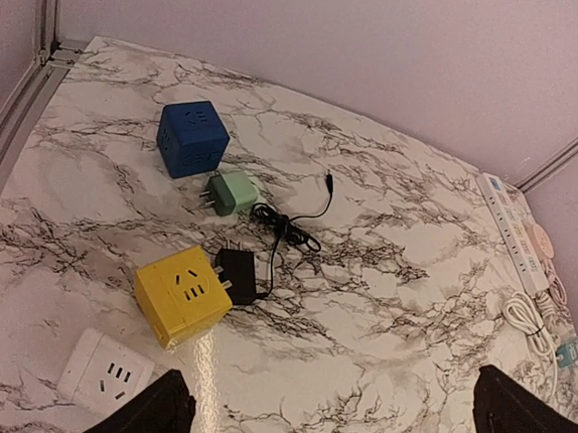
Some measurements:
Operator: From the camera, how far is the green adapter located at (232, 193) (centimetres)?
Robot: 34.9 centimetres
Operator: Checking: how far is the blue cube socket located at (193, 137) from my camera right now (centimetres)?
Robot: 32.0 centimetres
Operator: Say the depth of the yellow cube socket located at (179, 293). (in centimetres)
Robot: 23.6 centimetres
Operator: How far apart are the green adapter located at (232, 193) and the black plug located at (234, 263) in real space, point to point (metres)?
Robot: 0.079 metres
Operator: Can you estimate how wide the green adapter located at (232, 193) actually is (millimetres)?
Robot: 54 millimetres
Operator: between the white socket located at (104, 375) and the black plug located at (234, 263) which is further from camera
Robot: The black plug
